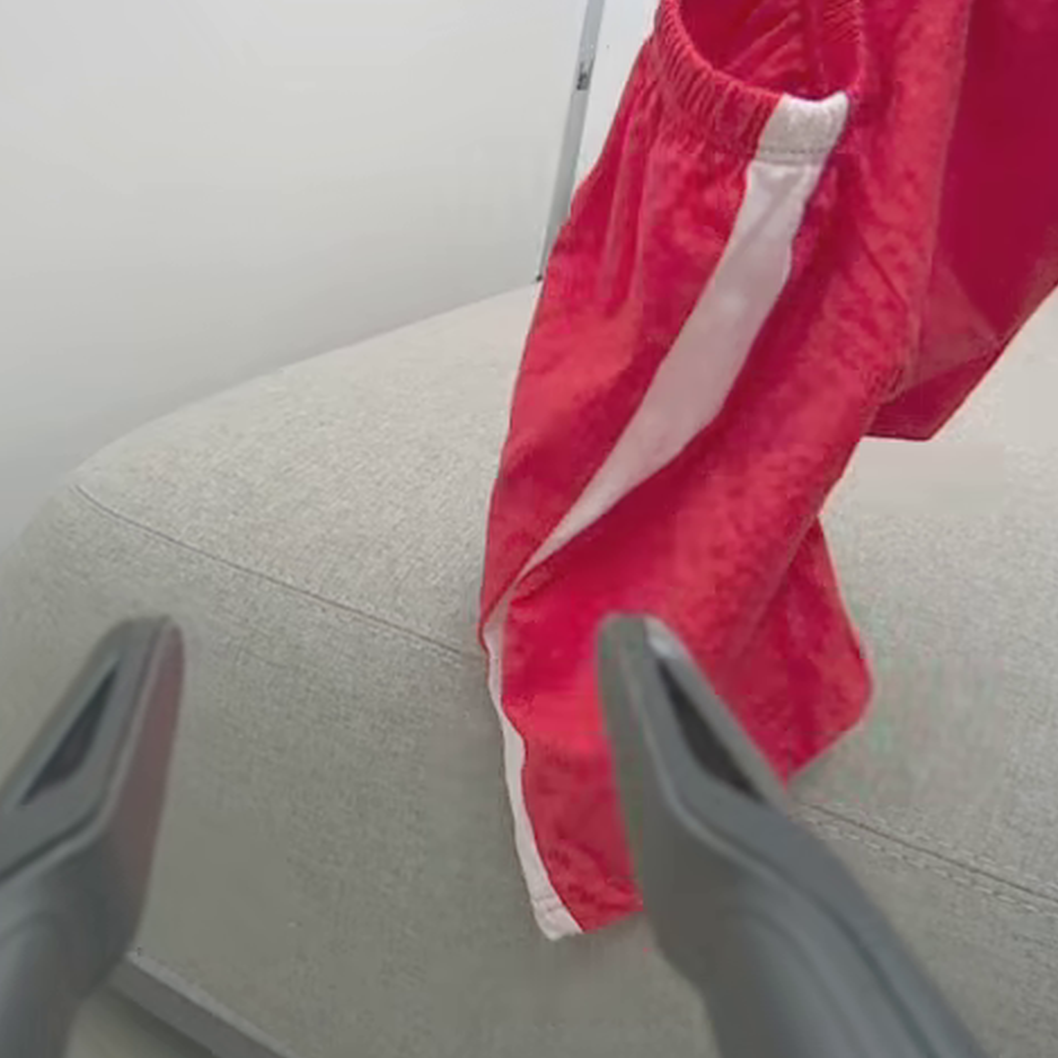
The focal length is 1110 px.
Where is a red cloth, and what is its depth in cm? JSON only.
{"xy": [833, 213], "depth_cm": 29.2}
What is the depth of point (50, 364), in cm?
82.8
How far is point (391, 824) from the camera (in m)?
0.420
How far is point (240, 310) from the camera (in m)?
1.010
